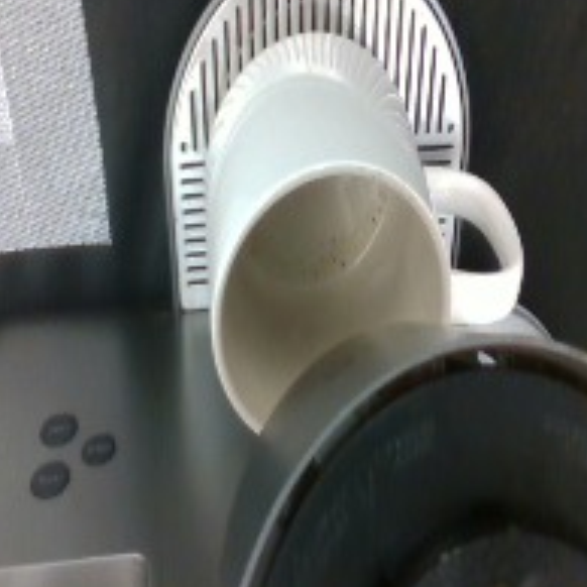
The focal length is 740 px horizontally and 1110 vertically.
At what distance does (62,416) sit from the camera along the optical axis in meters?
0.344

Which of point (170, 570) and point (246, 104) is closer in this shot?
point (170, 570)

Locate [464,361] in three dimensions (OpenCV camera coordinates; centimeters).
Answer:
(3.2, 0.9, 14.1)

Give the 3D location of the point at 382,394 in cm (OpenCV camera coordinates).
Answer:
(1.7, 1.3, 14.0)

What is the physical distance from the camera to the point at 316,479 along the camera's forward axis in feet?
0.455

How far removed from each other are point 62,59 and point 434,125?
7.11 inches

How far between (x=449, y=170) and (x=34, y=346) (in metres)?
0.214

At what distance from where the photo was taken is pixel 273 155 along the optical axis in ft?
0.936

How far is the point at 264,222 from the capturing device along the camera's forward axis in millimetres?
369

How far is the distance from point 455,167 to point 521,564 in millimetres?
254

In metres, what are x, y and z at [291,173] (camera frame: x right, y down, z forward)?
(-0.001, -0.029, 0.269)

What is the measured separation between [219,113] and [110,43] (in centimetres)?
6.2

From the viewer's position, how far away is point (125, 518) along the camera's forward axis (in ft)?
1.002

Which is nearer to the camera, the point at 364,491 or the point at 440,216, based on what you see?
the point at 364,491

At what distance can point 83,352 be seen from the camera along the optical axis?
373mm

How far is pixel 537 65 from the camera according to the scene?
0.379m

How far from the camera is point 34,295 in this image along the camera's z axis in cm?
40.1

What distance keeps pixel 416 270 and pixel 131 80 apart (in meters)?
0.152

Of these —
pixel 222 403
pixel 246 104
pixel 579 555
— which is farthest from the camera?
pixel 222 403

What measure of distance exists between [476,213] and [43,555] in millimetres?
212

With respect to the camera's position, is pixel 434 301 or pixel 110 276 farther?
pixel 110 276

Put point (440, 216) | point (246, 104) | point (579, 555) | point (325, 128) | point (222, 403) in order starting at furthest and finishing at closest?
point (440, 216)
point (222, 403)
point (246, 104)
point (325, 128)
point (579, 555)

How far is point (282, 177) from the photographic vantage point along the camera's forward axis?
27.1 cm
